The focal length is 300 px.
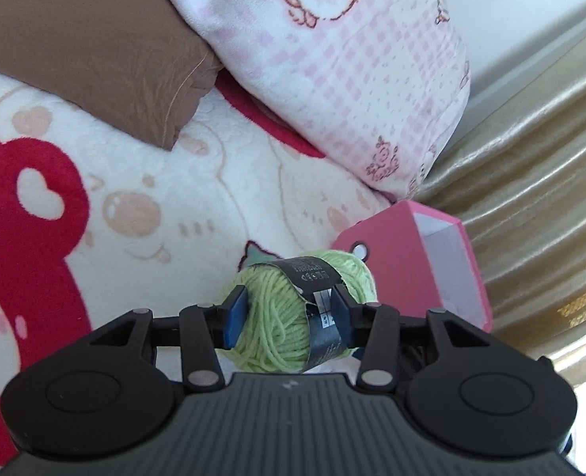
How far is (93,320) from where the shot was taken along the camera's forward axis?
14.4 cm

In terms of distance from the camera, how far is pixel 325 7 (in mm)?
211

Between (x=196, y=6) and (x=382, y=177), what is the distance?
0.393 meters

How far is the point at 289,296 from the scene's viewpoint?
0.140m

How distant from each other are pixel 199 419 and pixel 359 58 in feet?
1.203

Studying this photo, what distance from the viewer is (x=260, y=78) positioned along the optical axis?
0.811 feet

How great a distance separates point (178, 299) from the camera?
0.194 metres

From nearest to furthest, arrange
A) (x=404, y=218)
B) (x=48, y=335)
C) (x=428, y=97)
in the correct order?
(x=48, y=335)
(x=404, y=218)
(x=428, y=97)

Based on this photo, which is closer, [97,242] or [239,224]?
[97,242]

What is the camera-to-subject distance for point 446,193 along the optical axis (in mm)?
780

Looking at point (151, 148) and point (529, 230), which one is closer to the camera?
point (151, 148)

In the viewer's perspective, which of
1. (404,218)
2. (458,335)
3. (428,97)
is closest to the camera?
(458,335)

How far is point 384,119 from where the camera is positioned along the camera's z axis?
1.350 ft

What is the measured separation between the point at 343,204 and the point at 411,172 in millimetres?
207

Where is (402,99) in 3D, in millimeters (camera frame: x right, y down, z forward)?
(174, -217, 410)

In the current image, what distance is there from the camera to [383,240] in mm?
297

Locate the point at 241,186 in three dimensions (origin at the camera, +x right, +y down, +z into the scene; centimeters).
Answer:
(-4.9, -4.9, 27.8)

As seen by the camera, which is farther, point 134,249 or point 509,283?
point 509,283

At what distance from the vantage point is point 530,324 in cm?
55.0

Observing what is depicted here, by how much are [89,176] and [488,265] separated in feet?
2.828

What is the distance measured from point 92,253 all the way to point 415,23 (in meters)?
0.469

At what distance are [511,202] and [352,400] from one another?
812 millimetres

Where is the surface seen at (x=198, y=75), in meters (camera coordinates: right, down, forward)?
(-0.084, -0.144, 0.226)
